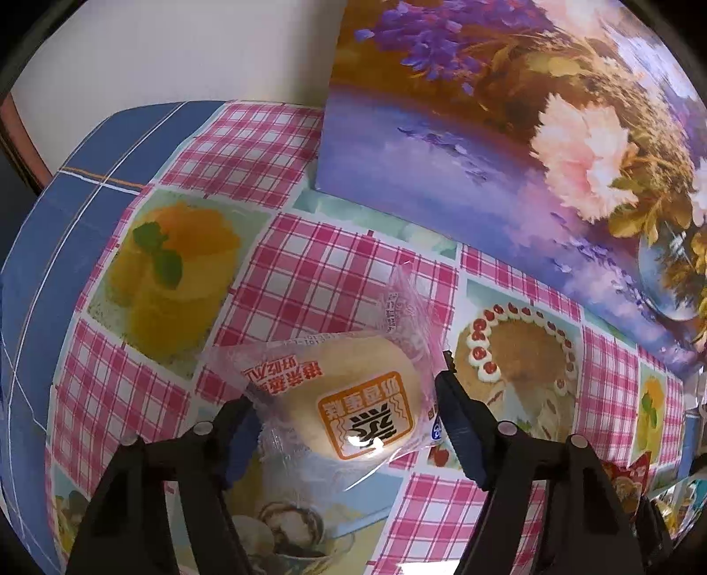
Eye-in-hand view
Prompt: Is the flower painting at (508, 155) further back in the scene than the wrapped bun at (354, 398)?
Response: Yes.

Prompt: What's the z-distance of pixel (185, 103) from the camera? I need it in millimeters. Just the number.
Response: 220

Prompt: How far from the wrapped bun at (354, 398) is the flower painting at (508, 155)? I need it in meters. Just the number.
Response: 0.144

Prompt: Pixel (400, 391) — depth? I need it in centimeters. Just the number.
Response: 8.9

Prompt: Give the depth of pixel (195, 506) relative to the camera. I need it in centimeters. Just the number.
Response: 4.2

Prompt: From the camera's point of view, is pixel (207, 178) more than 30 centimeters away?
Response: No.

